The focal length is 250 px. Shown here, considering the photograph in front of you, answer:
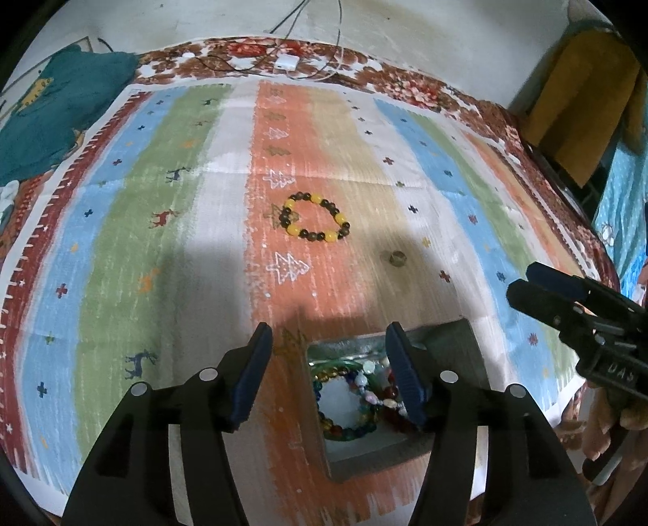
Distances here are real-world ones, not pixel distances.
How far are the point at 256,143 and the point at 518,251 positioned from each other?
52.2 centimetres

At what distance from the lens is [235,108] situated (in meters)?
0.400

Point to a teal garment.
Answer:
(53,117)

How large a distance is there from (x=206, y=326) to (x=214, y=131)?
0.335 metres

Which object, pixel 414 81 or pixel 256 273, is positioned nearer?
pixel 256 273

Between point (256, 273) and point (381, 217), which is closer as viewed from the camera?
point (256, 273)

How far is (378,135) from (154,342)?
51.5 centimetres

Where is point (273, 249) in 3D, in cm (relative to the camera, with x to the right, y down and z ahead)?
(-5.7, -1.9, 25.4)

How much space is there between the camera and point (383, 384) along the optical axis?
0.636 ft

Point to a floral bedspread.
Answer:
(405,82)

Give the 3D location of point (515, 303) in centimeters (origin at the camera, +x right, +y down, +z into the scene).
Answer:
(11.2, 2.2, 11.7)

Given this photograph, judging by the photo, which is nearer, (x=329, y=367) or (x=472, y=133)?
(x=329, y=367)

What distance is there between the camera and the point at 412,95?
702 millimetres

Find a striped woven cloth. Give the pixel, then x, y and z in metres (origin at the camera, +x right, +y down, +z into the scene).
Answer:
(170, 251), at (-0.162, -0.016, 0.219)

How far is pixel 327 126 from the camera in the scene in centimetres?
43.3

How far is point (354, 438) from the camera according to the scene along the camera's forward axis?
16.7cm

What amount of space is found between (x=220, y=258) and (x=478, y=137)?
975mm

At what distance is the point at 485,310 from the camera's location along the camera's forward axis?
0.279 metres

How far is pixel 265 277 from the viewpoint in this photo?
0.234 m

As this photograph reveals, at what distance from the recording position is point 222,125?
361 mm
